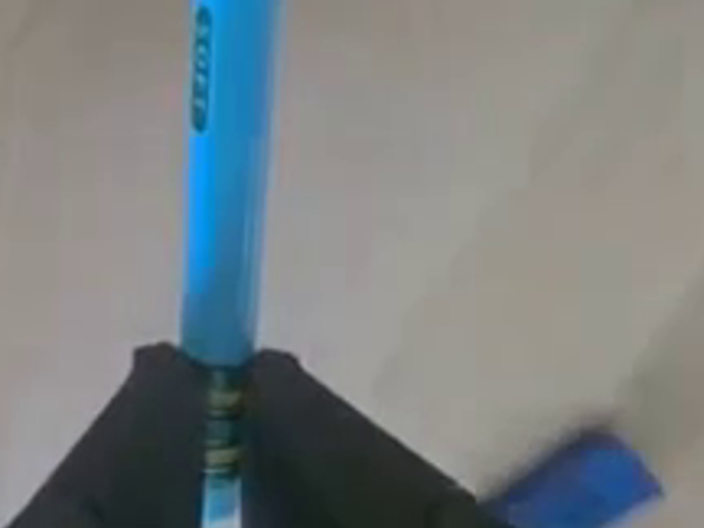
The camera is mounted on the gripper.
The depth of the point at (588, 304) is 221 mm.
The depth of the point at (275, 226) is 197 mm.
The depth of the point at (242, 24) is 89 mm.
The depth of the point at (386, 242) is 205 mm.
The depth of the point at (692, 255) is 222 mm.
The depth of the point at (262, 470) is 89 mm.
